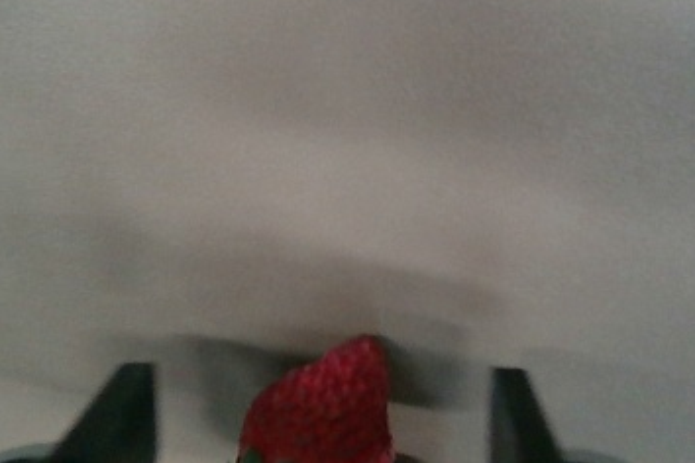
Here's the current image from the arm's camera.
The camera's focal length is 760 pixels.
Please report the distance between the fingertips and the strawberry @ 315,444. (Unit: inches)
0.8 in
